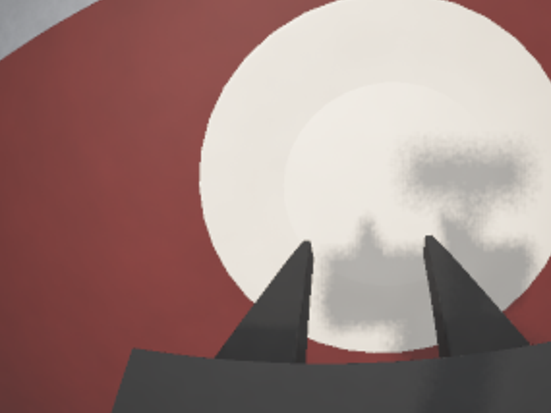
In the depth comparison of the plate at (387, 163) and point (505, 64), the closer one is point (505, 64).
In this image, the depth of point (134, 49) is roughly 24.1 cm.
The distance from the camera to point (60, 207) exceeds that to point (232, 151) by 6.6 cm.
The estimated distance from point (258, 56) to the plate at (387, 163) is 10.4 cm.
Point (546, 222) lies at roughly 21.1 cm from the camera.
Measured point to point, point (232, 151) and point (505, 64) are 17.8 cm apart.
Relative to the camera, point (385, 307) sits at a depth of 26.4 cm.
